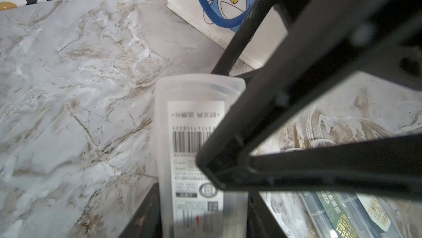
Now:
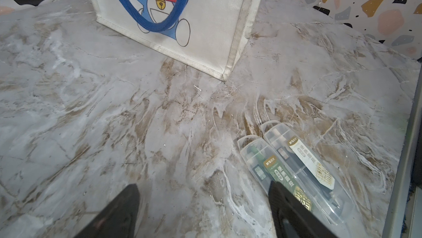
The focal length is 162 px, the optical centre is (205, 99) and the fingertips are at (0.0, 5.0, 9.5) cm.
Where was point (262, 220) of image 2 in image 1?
[297, 234]
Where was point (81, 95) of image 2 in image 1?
[148, 73]
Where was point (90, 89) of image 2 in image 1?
[156, 69]
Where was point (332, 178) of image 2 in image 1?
[387, 219]
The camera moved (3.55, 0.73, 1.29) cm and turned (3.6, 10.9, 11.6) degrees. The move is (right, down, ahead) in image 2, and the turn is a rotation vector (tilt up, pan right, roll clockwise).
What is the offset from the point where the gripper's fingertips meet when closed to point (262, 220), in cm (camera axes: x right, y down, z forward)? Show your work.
Match in image 1: (297, 234)
Lens distortion: small
With the camera's turn undone = (297, 234) rotated by (-3.6, -10.9, -11.6) degrees = (287, 220)
Disparity in x = 287 - 262 = 25 px
Pixels from centre = 287 - 205 = 82 px
Depth = (focal length * move right - pixels from centre * move ahead) / disparity = (162 * 3.55 - 82 * 1.29) / 25 = (575.1 - 105.78) / 25 = 469.32 / 25 = 18.8 cm
Right of the camera ~ 6.6 cm
Down from the camera ~ 13.1 cm
Offset = (right, down, depth) - fingertips = (6.6, 13.1, 18.8) - (0.0, 5.0, 9.5) = (6.6, 8.1, 9.3) cm
Between the fingers? no
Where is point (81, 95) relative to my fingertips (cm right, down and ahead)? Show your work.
Match in image 1: (148, 73)
Lens distortion: small
With the camera's turn undone = (148, 73) rotated by (-3.6, -10.9, -11.6) degrees = (108, 98)
Disparity in x = 108 - 81 = 27 px
Pixels from centre = 108 - 205 = -97 px
Depth = (focal length * move right - pixels from centre * move ahead) / disparity = (162 * 3.55 - (-97) * 1.29) / 27 = (575.1 - (-125.13)) / 27 = 700.23 / 27 = 25.9 cm
Right of the camera = (x - centre x) * depth / focal length = (81 - 205) * 25.9 / 162 = -19.8 cm
Down from the camera = (y - centre y) * depth / focal length = (95 - 99) * 25.9 / 162 = -0.6 cm
Offset = (right, down, depth) - fingertips = (-19.8, -0.6, 25.9) - (0.0, 5.0, 9.5) = (-19.8, -5.6, 16.4) cm
Between the fingers? no
